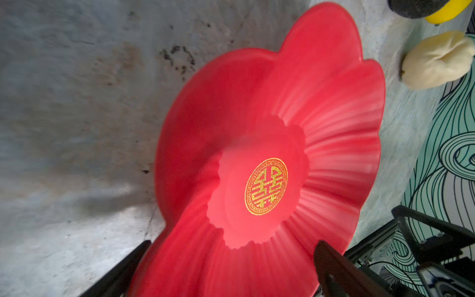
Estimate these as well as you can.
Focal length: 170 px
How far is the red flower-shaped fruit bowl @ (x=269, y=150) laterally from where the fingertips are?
It's 0.035m right.
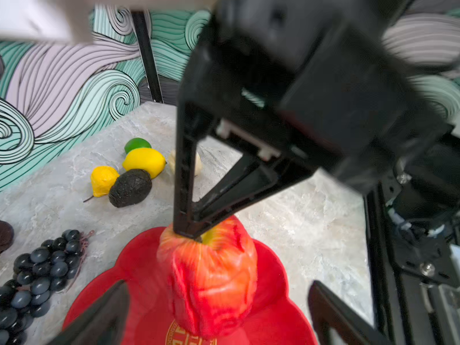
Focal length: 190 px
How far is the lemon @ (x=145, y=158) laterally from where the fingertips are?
It's 0.144m left.
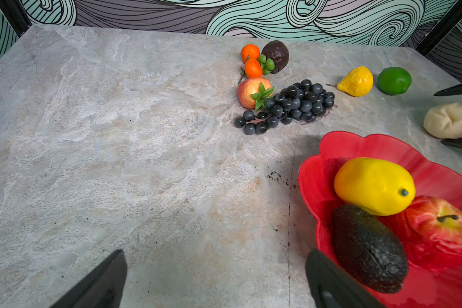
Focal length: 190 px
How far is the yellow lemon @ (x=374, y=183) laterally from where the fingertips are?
It's 0.177m right.
